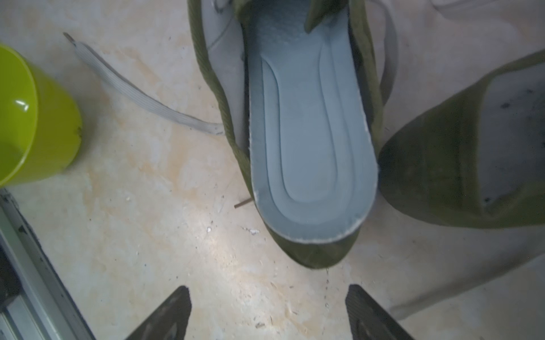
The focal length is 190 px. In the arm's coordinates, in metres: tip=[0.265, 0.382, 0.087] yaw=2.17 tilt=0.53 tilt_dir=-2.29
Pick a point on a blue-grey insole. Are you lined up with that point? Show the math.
Blue-grey insole: at (309, 133)
Going straight down, the gripper lands at: (282, 245)
Error right in the picture ~ 0.019 m
Error up in the picture ~ 0.073 m
Picture right, in the arm's axes = (cos(yaw), sin(yaw)) = (cos(2.17), sin(2.17)) = (-0.564, 0.826)
Picture up, in the arm's axes = (-sin(yaw), cos(yaw)) = (-0.826, -0.564)
Move = error right * picture right + error up * picture up = 0.019 * (-0.564, 0.826) + 0.073 * (-0.826, -0.564) = (-0.071, -0.025) m
Goal = tip + move = (0.265, 0.382) + (-0.071, -0.025) = (0.194, 0.357) m
Length of the move = sqrt((-0.071)**2 + (-0.025)**2) = 0.075 m
Lined up (within 0.02 m)? 0.075 >= 0.02, so no
